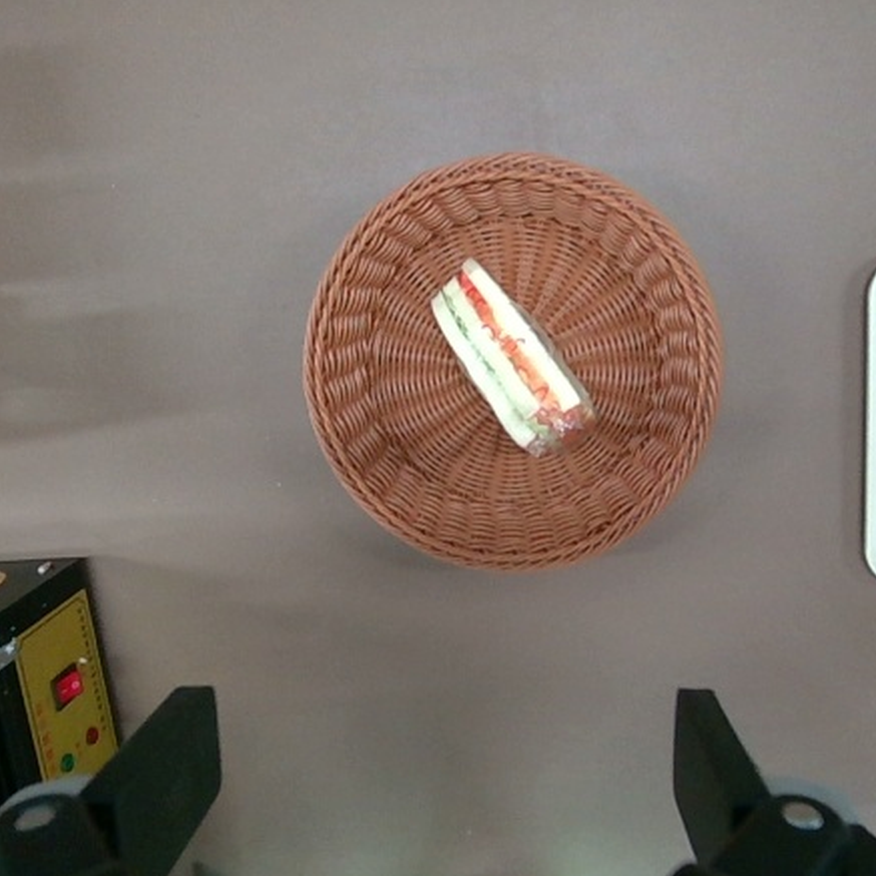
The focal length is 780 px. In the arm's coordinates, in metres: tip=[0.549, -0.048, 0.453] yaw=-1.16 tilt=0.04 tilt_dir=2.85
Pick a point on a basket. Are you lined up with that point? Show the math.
Basket: pixel (363, 421)
Spot straight below the gripper: (503, 431)
Offset right in the picture ≈ -0.108 m
Offset up in the picture ≈ -0.010 m
Picture right, in the arm's axes = (cos(yaw), sin(yaw)) = (cos(-1.16), sin(-1.16)) = (0.399, -0.917)
Picture up, in the arm's axes = (-sin(yaw), cos(yaw)) = (0.917, 0.399)
Move = offset right · picture right + offset up · picture up = -0.108 · (0.399, -0.917) + (-0.010) · (0.917, 0.399) = (-0.052, 0.095) m
New position = tip + move = (0.549, -0.048) + (-0.052, 0.095) = (0.497, 0.047) m
Distance to move = √((-0.052)² + 0.095²) = 0.108 m
Lined up (within 0.02 m)? 0.108 ≥ 0.02, so no
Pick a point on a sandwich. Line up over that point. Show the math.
Sandwich: pixel (512, 353)
Spot straight below the gripper: (503, 431)
Offset right in the picture ≈ 0.006 m
Offset up in the picture ≈ 0.046 m
Picture right, in the arm's axes = (cos(yaw), sin(yaw)) = (cos(-1.16), sin(-1.16)) = (0.399, -0.917)
Picture up, in the arm's axes = (-sin(yaw), cos(yaw)) = (0.917, 0.399)
Move = offset right · picture right + offset up · picture up = 0.006 · (0.399, -0.917) + 0.046 · (0.917, 0.399) = (0.045, 0.013) m
New position = tip + move = (0.549, -0.048) + (0.045, 0.013) = (0.594, -0.035) m
Distance to move = √(0.045² + 0.013²) = 0.047 m
Lined up already (within 0.02 m)? 0.047 ≥ 0.02, so no
